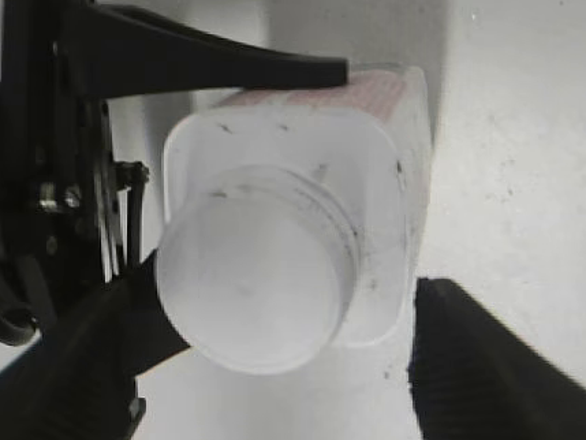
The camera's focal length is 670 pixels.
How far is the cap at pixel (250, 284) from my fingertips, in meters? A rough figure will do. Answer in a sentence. Measured at the fingertips, my distance to the cap at pixel (250, 284) is 0.01 m.
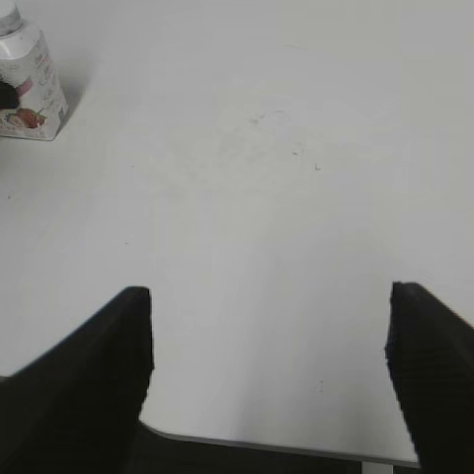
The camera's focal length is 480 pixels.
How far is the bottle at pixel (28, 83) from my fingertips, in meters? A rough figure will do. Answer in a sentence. Measured at the fingertips, my distance to the bottle at pixel (28, 83) is 0.40 m.
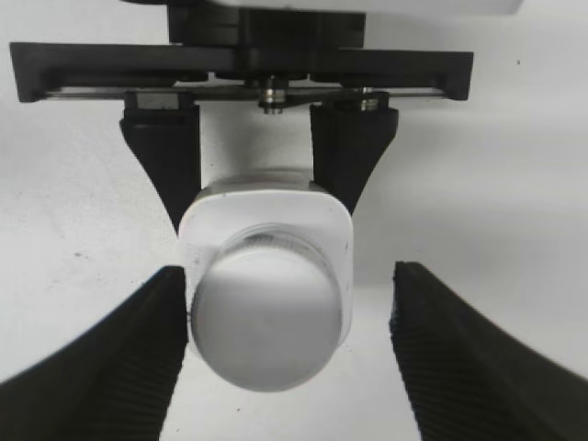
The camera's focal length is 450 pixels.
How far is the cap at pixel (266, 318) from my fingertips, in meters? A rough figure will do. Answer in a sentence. Measured at the fingertips, my distance to the cap at pixel (266, 318) is 0.01 m.
